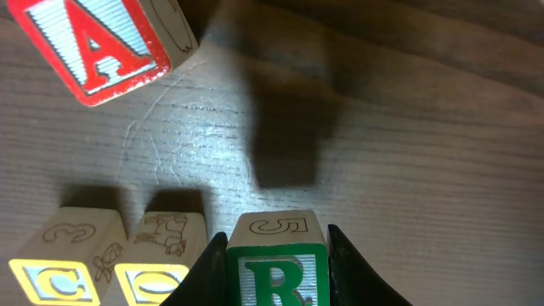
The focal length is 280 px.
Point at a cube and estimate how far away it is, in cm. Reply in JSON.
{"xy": [276, 247], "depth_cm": 8.1}
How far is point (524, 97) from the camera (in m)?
0.105
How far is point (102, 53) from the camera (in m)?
0.069
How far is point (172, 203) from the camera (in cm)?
13.1
